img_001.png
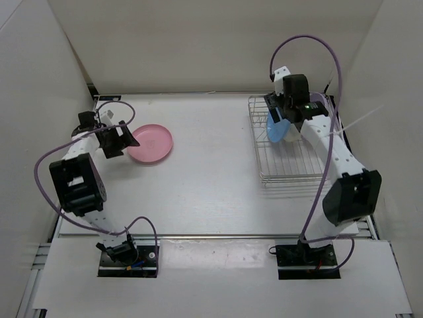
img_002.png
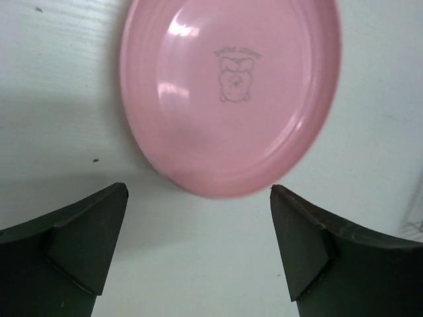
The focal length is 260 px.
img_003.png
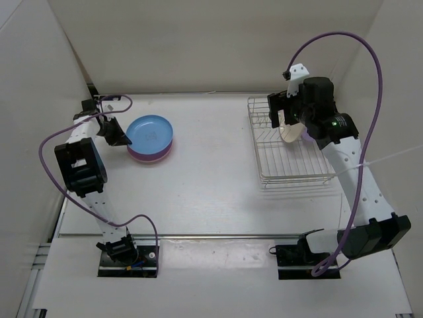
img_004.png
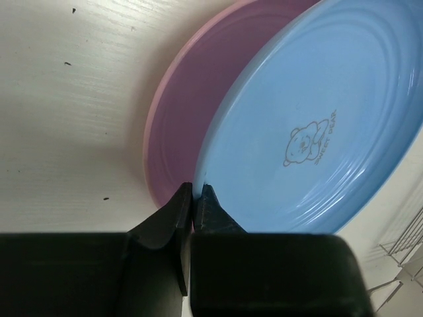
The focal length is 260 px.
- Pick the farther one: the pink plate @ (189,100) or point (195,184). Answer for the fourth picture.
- the pink plate @ (189,100)
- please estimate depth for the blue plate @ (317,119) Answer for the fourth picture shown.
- 16.8 cm
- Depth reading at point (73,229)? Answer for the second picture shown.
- 9.4 cm
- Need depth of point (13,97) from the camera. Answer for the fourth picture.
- 13.6 cm
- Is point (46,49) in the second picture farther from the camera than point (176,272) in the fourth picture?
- yes
